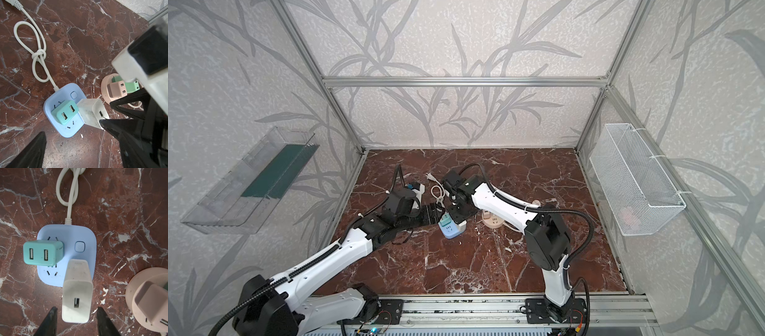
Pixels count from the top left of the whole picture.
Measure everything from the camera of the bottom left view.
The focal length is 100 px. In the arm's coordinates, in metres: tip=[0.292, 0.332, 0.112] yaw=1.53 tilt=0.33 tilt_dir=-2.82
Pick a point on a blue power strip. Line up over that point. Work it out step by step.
Blue power strip: pixel (84, 232)
Where the gripper would land: (75, 303)
Offset right in the picture: about 0.008 m
Offset up in the picture: about 0.073 m
Picture right, in the arm's axes = (cos(yaw), sin(yaw)) = (cos(1.53), sin(1.53)) = (0.041, 0.999)
Picture up, in the arm's axes = (-sin(yaw), cos(yaw)) = (-0.999, 0.041)
Move = offset right * picture right + offset up * picture up = 0.008 * (0.041, 0.999) + 0.073 * (-0.999, 0.041) = (-0.073, 0.011) m
New position = tip + move = (0.292, 0.332) + (-0.073, 0.011) = (0.219, 0.343) m
Length of the move = sqrt((-0.073)^2 + 0.011^2) = 0.074 m
Already lined up (within 0.02 m)? 0.074 >= 0.02, so no
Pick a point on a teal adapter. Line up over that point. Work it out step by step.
Teal adapter: pixel (39, 253)
Where the gripper would land: (75, 303)
Offset right in the picture: about -0.043 m
Offset up in the picture: about 0.049 m
Picture right, in the arm's axes = (cos(yaw), sin(yaw)) = (cos(1.53), sin(1.53)) = (0.041, 0.999)
Picture up, in the arm's axes = (-sin(yaw), cos(yaw)) = (-0.999, 0.041)
Move = offset right * picture right + offset up * picture up = -0.043 * (0.041, 0.999) + 0.049 * (-0.999, 0.041) = (-0.051, -0.041) m
New position = tip + move = (0.292, 0.332) + (-0.051, -0.041) = (0.241, 0.291) m
Length of the move = sqrt((-0.051)^2 + (-0.041)^2) = 0.065 m
Already lined up (within 0.02 m)? 0.065 >= 0.02, so no
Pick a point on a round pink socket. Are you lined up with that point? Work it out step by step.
Round pink socket: pixel (130, 288)
Where the gripper would land: (75, 303)
Offset right in the picture: about 0.090 m
Offset up in the picture: about -0.018 m, ignoring height (the point only appears above the landing spot because of the viewpoint)
Picture right, in the arm's axes = (cos(yaw), sin(yaw)) = (cos(1.53), sin(1.53)) = (0.041, 0.999)
Picture up, in the arm's axes = (-sin(yaw), cos(yaw)) = (-0.999, 0.041)
Move = offset right * picture right + offset up * picture up = 0.090 * (0.041, 0.999) + (-0.018) * (-0.999, 0.041) = (0.022, 0.089) m
New position = tip + move = (0.292, 0.332) + (0.022, 0.089) = (0.314, 0.421) m
Length of the move = sqrt(0.022^2 + 0.089^2) = 0.092 m
Lined up (within 0.02 m)? 0.092 >= 0.02, so no
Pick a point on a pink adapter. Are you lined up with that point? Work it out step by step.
Pink adapter: pixel (158, 303)
Where the gripper would land: (75, 303)
Offset right in the picture: about 0.099 m
Offset up in the picture: about -0.009 m
Picture right, in the arm's axes = (cos(yaw), sin(yaw)) = (cos(1.53), sin(1.53)) = (0.041, 0.999)
Picture up, in the arm's axes = (-sin(yaw), cos(yaw)) = (-0.999, 0.041)
Move = offset right * picture right + offset up * picture up = 0.099 * (0.041, 0.999) + (-0.009) * (-0.999, 0.041) = (0.013, 0.099) m
New position = tip + move = (0.292, 0.332) + (0.013, 0.099) = (0.305, 0.431) m
Length of the move = sqrt(0.013^2 + 0.099^2) = 0.100 m
Lined up (within 0.02 m)? 0.100 >= 0.02, so no
